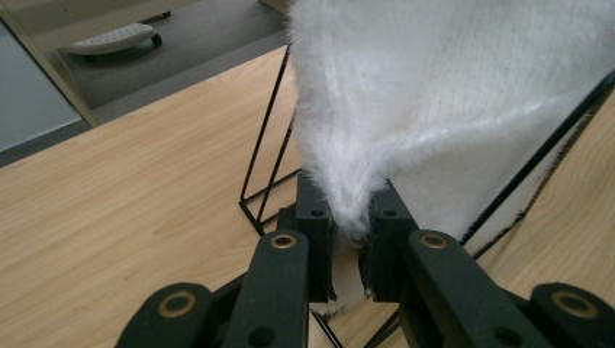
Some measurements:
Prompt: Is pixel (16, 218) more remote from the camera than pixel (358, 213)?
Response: yes

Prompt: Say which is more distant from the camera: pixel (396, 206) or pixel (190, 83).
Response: pixel (190, 83)

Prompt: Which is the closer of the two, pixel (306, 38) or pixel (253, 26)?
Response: pixel (306, 38)

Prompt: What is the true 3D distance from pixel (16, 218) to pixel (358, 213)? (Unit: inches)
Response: 13.9 inches

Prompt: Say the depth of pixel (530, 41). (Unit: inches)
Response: 3.6 inches

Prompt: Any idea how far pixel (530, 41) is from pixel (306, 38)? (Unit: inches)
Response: 2.6 inches

